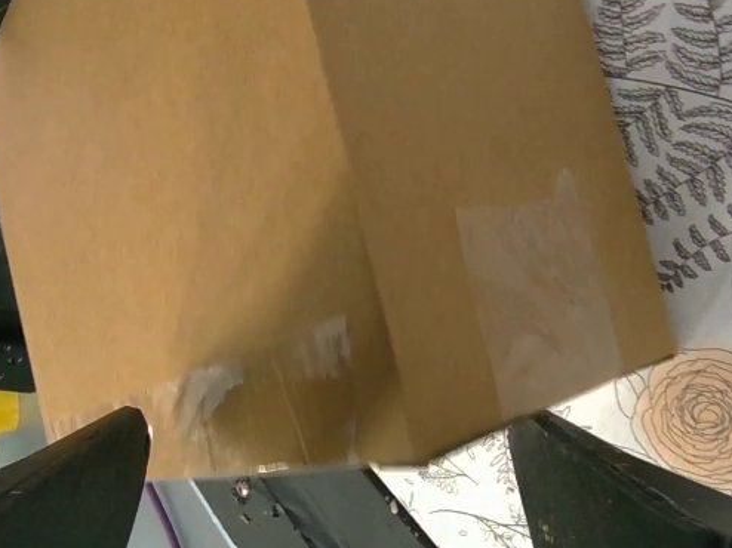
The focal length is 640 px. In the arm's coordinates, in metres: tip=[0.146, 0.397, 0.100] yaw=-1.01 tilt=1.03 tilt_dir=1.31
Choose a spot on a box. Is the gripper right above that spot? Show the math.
Box: pixel (291, 216)
Where the gripper would land: (542, 360)
Offset right in the image ≈ 0.014 m (measured parallel to the ground, though from here the point appears left of the landing spot)
Offset up in the image ≈ 0.047 m
Image right, in the arm's axes = (cos(yaw), sin(yaw)) = (cos(-1.01), sin(-1.01)) = (0.532, -0.847)
Image up, in the arm's axes = (-sin(yaw), cos(yaw)) = (0.847, 0.532)
Move = offset right * image right + offset up * image up = 0.014 * (0.532, -0.847) + 0.047 * (0.847, 0.532) = (0.047, 0.013) m
New position = tip + move = (0.146, 0.397) + (0.047, 0.013) = (0.193, 0.410) m
Length of the move = sqrt(0.047^2 + 0.013^2) = 0.049 m
Lined up (within 0.02 m)? 0.049 >= 0.02, so no
